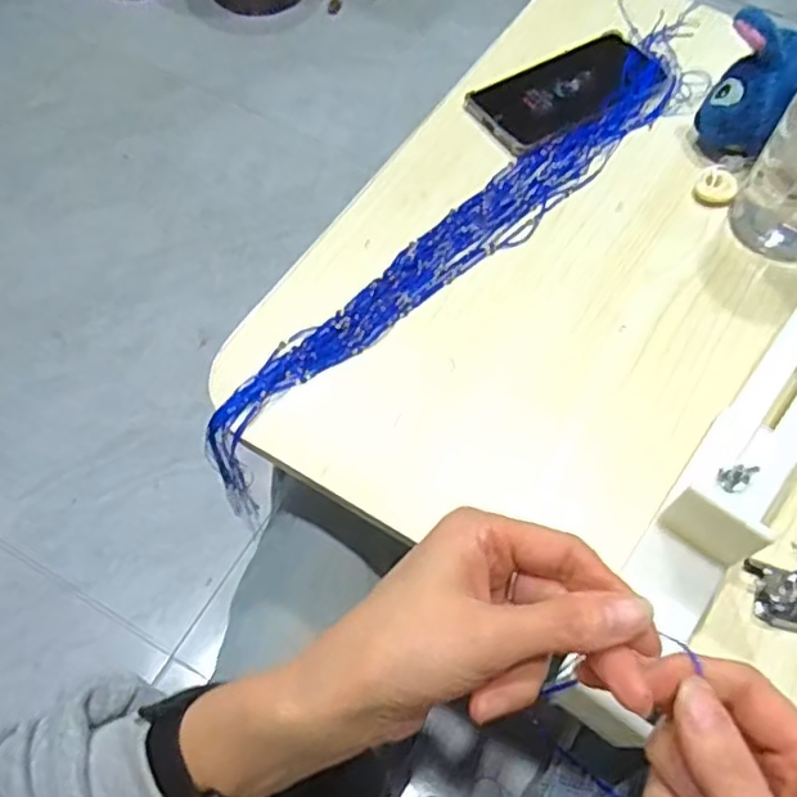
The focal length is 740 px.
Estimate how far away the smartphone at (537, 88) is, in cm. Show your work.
Edges: (470, 114), (630, 44)
Actual size parallel to the image plane: about 14.3 cm
Size in pixels = sqrt((630 - 470)^2 + (114 - 44)^2) = 175 px
Depth = focal length * actual size / size in pixels = 740 * 14.3 / 175 = 60.5 cm
